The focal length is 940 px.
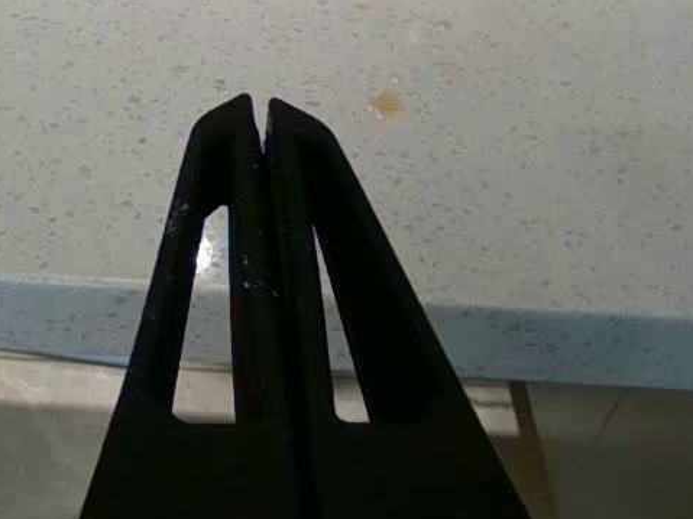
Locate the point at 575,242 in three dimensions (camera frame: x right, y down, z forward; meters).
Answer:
(0.081, -0.007, 0.364)

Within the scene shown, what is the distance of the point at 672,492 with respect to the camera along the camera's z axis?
0.980 metres

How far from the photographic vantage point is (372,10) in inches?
17.98

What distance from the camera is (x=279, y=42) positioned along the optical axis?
1.409 ft

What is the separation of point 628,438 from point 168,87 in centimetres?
78.9

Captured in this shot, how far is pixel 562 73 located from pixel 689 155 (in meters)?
0.065

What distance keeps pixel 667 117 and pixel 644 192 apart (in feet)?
0.182

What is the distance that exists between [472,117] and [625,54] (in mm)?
96

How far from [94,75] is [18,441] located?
36.55 inches

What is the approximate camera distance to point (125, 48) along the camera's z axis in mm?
411

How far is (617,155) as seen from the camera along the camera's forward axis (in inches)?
15.90

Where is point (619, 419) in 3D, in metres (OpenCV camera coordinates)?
(0.275, 0.163, 1.061)

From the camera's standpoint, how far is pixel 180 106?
38.8 centimetres

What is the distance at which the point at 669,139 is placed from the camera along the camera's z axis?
0.415 m

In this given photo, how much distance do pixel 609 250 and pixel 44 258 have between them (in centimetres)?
20.2

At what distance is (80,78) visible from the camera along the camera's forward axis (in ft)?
1.283

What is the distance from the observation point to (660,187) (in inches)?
15.45

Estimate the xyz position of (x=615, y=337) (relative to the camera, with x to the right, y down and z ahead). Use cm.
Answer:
(9.0, 2.6, 34.9)
